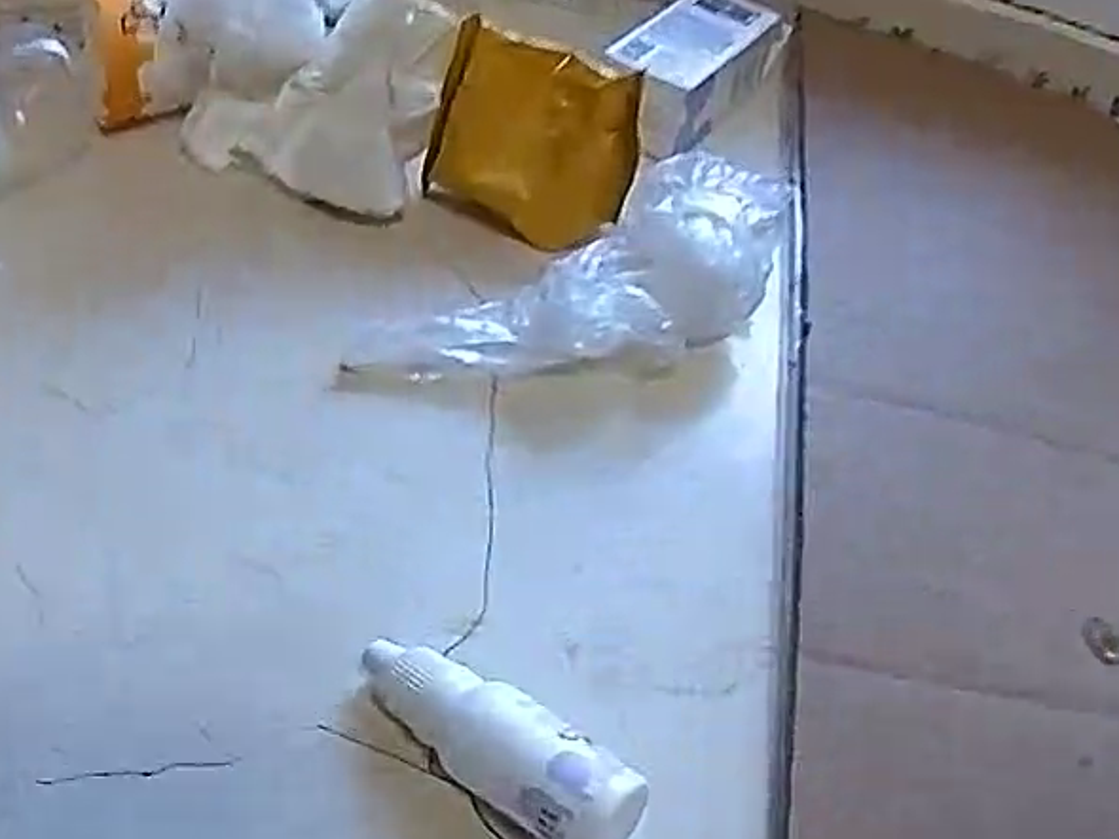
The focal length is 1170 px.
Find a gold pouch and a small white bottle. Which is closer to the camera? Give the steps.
Gold pouch: pixel (524, 143), depth ~ 35.3 cm
Small white bottle: pixel (505, 754), depth ~ 25.1 cm
Compare the depths: 25.1 < 35.3
Closer: small white bottle
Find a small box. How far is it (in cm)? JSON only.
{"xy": [698, 57], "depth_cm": 38.9}
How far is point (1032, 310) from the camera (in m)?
0.376
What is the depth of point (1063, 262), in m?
0.396
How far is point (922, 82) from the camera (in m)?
0.450
